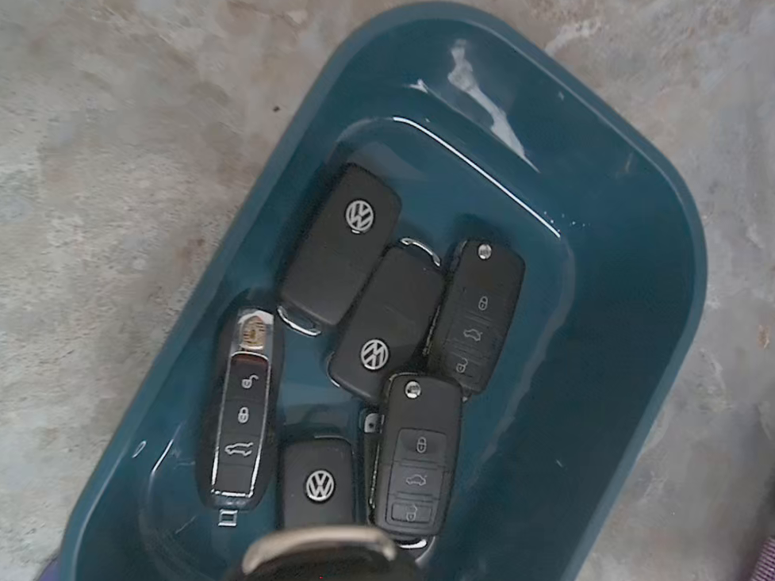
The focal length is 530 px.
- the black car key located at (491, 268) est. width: 1.2 inches.
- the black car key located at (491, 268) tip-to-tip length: 2.2 inches.
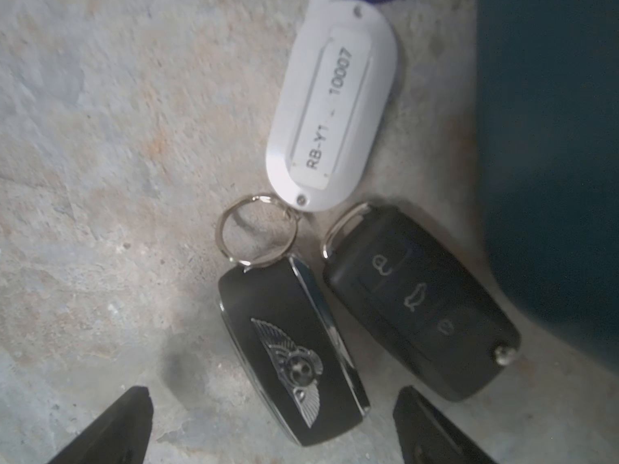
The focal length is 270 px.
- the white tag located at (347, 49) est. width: 0.5 inches.
